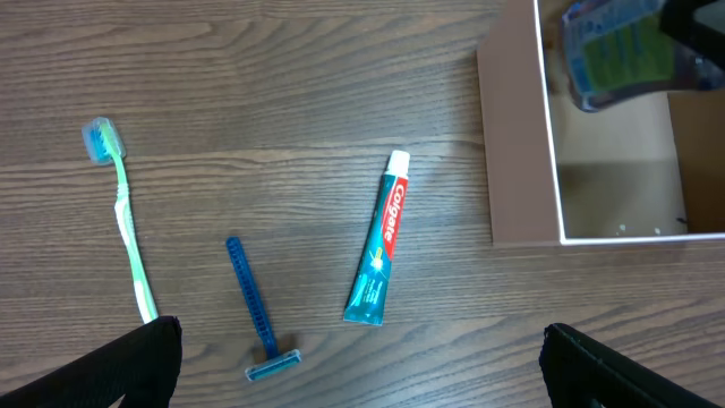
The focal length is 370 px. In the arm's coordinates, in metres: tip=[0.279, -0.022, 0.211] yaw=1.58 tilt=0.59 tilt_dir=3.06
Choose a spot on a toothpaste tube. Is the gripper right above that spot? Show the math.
Toothpaste tube: pixel (366, 302)
Going straight down, the gripper lands at: (346, 279)
Gap right in the image ≈ 0.016 m
Gap up in the image ≈ -0.017 m
Image right, in the arm's axes = (cos(yaw), sin(yaw)) = (cos(1.58), sin(1.58)) = (-0.009, 1.000)
Image up, in the arm's axes = (-sin(yaw), cos(yaw)) = (-1.000, -0.009)
Move = gap right · image right + gap up · image up = 0.016 · (-0.009, 1.000) + (-0.017) · (-1.000, -0.009) = (0.017, 0.016) m
Target = tip + move = (0.279, -0.022) + (0.017, 0.016) = (0.296, -0.006) m
Distance to move = √(0.017² + 0.016²) = 0.023 m
Lined up (within 0.02 m)? 0.023 ≥ 0.02, so no
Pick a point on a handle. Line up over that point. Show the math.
Handle: pixel (235, 249)
Going straight down, the gripper lands at: (346, 279)
Gap right in the image ≈ -0.093 m
Gap up in the image ≈ 0.025 m
Image right, in the arm's axes = (cos(yaw), sin(yaw)) = (cos(1.58), sin(1.58)) = (-0.009, 1.000)
Image up, in the arm's axes = (-sin(yaw), cos(yaw)) = (-1.000, -0.009)
Move = gap right · image right + gap up · image up = -0.093 · (-0.009, 1.000) + 0.025 · (-1.000, -0.009) = (-0.024, -0.093) m
Target = tip + move = (0.279, -0.022) + (-0.024, -0.093) = (0.255, -0.115) m
Distance to move = √((-0.024)² + (-0.093)²) = 0.096 m
Lined up before moving (within 0.02 m)? 0.096 ≥ 0.02, so no
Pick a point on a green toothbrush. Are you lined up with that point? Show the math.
Green toothbrush: pixel (104, 146)
Going straight down, the gripper lands at: (346, 279)
Gap right in the image ≈ -0.203 m
Gap up in the image ≈ 0.109 m
Image right, in the arm's axes = (cos(yaw), sin(yaw)) = (cos(1.58), sin(1.58)) = (-0.009, 1.000)
Image up, in the arm's axes = (-sin(yaw), cos(yaw)) = (-1.000, -0.009)
Move = gap right · image right + gap up · image up = -0.203 · (-0.009, 1.000) + 0.109 · (-1.000, -0.009) = (-0.107, -0.204) m
Target = tip + move = (0.279, -0.022) + (-0.107, -0.204) = (0.172, -0.226) m
Distance to move = √((-0.107)² + (-0.204)²) = 0.230 m
Lined up (within 0.02 m)? 0.230 ≥ 0.02, so no
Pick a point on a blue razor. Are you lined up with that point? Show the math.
Blue razor: pixel (280, 362)
Going straight down, the gripper lands at: (346, 279)
Gap right in the image ≈ -0.052 m
Gap up in the image ≈ -0.063 m
Image right, in the arm's axes = (cos(yaw), sin(yaw)) = (cos(1.58), sin(1.58)) = (-0.009, 1.000)
Image up, in the arm's axes = (-sin(yaw), cos(yaw)) = (-1.000, -0.009)
Move = gap right · image right + gap up · image up = -0.052 · (-0.009, 1.000) + (-0.063) · (-1.000, -0.009) = (0.063, -0.051) m
Target = tip + move = (0.279, -0.022) + (0.063, -0.051) = (0.342, -0.073) m
Distance to move = √(0.063² + (-0.051)²) = 0.081 m
Lined up (within 0.02 m)? 0.081 ≥ 0.02, so no
